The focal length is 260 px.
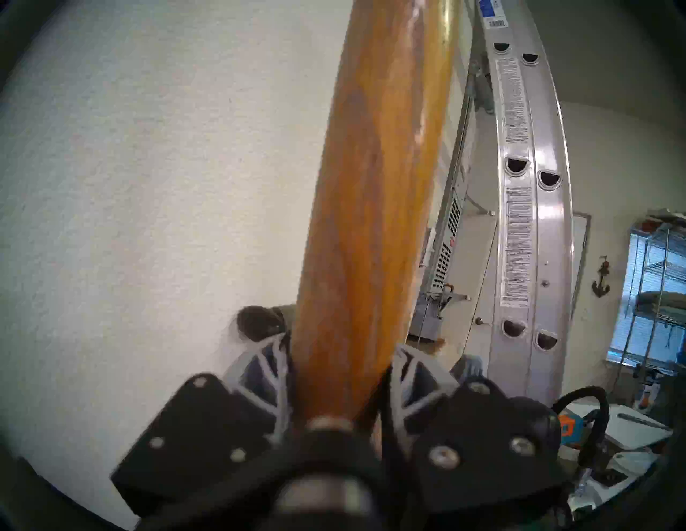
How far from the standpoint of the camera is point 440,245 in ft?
3.893

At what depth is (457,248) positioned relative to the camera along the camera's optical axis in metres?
2.494

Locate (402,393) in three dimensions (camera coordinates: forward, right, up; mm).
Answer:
(81, 20, -42)

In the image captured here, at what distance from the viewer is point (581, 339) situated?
1.912 meters

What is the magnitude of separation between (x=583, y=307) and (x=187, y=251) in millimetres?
2845

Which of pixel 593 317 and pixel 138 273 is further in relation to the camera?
pixel 593 317

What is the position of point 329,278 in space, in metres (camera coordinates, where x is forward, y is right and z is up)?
(0.083, -0.004, -0.005)

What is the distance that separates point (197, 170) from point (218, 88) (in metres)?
0.075

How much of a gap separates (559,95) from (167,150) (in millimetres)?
3309

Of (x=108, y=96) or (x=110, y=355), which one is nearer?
(x=108, y=96)

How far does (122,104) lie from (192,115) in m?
0.056

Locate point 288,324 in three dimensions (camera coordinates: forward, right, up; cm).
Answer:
(27.9, -5.7, -6.5)

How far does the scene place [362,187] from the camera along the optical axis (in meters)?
0.078

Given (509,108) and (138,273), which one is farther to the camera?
(509,108)

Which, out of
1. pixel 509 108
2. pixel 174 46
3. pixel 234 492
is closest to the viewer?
pixel 234 492

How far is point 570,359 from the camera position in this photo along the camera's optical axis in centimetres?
194.5

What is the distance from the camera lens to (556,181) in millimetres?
430

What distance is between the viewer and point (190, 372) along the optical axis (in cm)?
24.5

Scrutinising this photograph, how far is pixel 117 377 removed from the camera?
0.183m

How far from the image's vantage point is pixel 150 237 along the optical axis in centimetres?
19.0

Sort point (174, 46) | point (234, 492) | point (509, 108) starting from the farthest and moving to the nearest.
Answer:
1. point (509, 108)
2. point (174, 46)
3. point (234, 492)

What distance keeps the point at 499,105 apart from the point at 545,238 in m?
0.287

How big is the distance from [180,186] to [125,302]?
0.103 m
